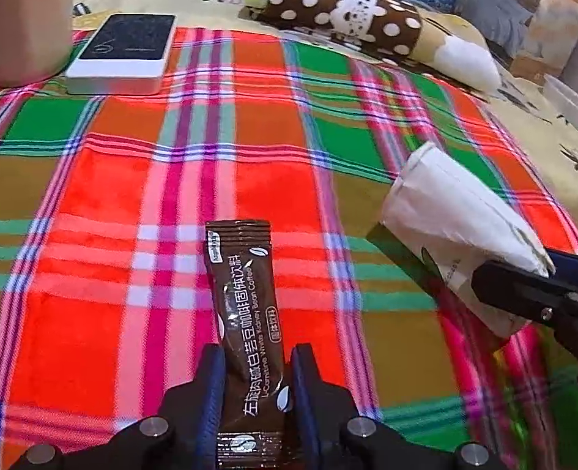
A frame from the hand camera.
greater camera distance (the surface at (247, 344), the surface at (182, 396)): the surface at (247, 344)
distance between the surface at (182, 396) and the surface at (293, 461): 4.3 centimetres
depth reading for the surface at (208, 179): 17.6 centimetres
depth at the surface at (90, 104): 19.3 centimetres
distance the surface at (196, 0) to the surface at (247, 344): 73.2 centimetres
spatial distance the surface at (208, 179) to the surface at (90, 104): 9.6 centimetres
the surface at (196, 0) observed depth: 62.7 centimetres
